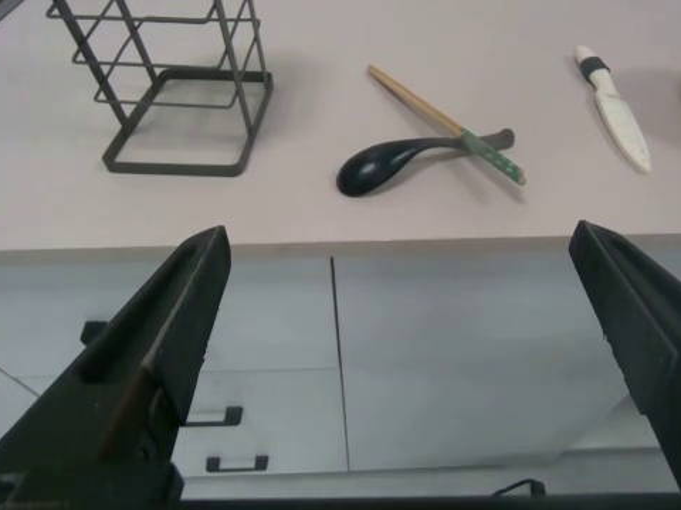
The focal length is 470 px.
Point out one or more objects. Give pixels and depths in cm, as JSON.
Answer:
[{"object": "spoon", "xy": [405, 156], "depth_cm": 34.2}]

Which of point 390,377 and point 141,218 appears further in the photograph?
point 390,377

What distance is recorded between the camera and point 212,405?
585mm

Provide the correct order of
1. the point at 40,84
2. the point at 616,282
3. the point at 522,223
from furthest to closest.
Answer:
the point at 40,84
the point at 522,223
the point at 616,282

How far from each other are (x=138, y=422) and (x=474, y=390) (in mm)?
554

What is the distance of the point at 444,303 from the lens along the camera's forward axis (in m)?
0.409

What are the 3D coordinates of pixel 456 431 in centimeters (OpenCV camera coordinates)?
(17.7, 27.2, 69.4)

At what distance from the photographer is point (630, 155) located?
14.84 inches

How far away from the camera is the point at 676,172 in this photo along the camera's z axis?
0.367 m

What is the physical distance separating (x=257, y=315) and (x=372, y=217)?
154 mm

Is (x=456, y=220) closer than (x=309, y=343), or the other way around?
(x=456, y=220)

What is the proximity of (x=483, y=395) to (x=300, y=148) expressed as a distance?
1.319ft

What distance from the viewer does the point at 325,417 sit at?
62.8 cm

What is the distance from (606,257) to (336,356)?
400mm

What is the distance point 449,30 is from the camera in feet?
1.765

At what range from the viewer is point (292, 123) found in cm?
40.2

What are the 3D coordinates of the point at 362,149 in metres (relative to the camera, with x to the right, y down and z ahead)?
(0.018, -0.086, 0.379)

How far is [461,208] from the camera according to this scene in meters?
0.334
